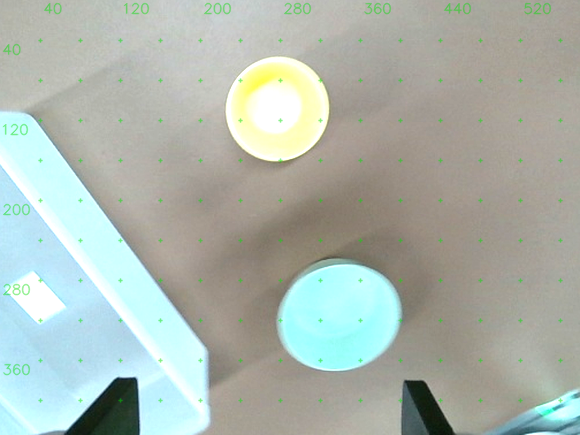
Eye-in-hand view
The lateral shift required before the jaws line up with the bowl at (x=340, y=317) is 2.1 in to the right.
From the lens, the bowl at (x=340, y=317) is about 19.9 in away.
